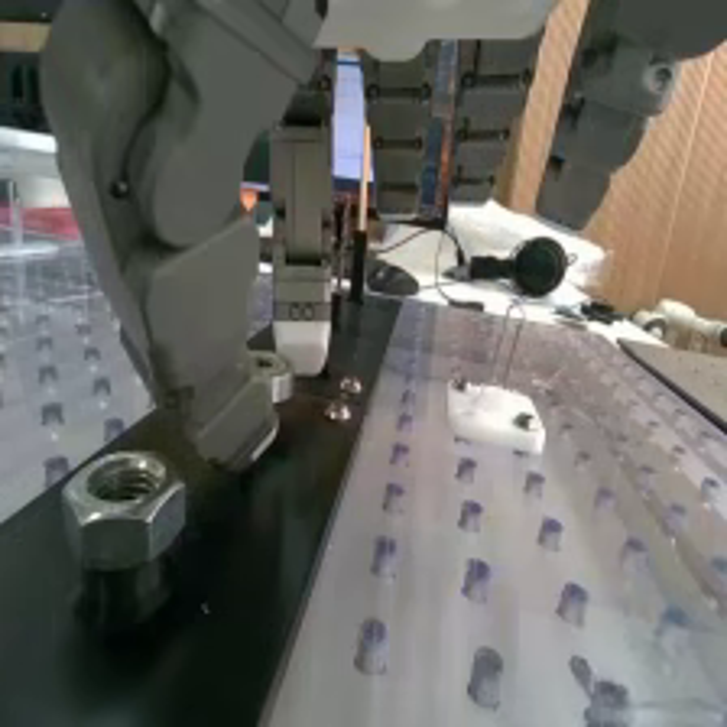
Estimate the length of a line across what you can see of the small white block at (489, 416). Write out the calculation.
True size ≈ 3.8 cm
Opposite edges: (448, 408), (543, 427)
Apparent size = √((543 − 448)² + (427 − 408)²) = 97 px
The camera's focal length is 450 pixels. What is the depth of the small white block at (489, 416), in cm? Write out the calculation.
Distance = focal length × true size / apparent size = 450 × 3.8 / 97 = 17.6 cm
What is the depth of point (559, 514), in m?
0.142
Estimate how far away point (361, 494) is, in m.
0.138
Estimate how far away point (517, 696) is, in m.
0.087
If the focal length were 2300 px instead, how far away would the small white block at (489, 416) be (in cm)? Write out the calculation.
Distance = focal length × true size / apparent size = 2300 × 3.8 / 97 = 90.1 cm
